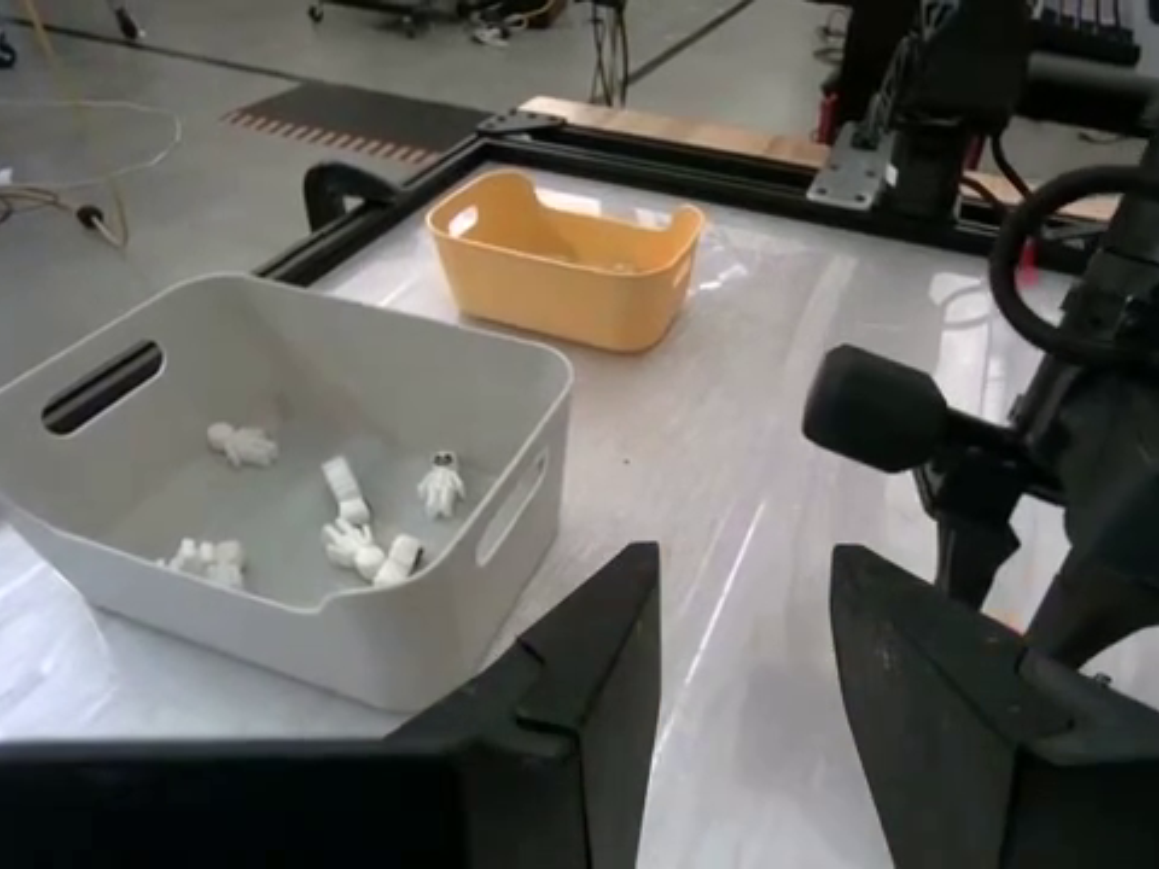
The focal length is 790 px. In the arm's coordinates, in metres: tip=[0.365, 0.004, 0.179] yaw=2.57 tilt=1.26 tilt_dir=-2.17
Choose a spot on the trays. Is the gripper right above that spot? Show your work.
Trays: pixel (467, 580)
Where the gripper would land: below the image
Error right in the image ≈ -0.072 m
Error up in the image ≈ 0.103 m
Image right, in the arm's axes = (cos(yaw), sin(yaw)) = (cos(2.57), sin(2.57)) = (-0.841, 0.541)
Image up, in the arm's axes = (-sin(yaw), cos(yaw)) = (-0.541, -0.841)
Move = error right * image right + error up * image up = -0.072 * (-0.841, 0.541) + 0.103 * (-0.541, -0.841) = (0.005, -0.126) m
Goal = tip + move = (0.365, 0.004) + (0.005, -0.126) = (0.370, -0.122) m
Length of the move = sqrt(0.005^2 + (-0.126)^2) = 0.126 m
Lined up (within 0.02 m)? 0.126 >= 0.02, so no
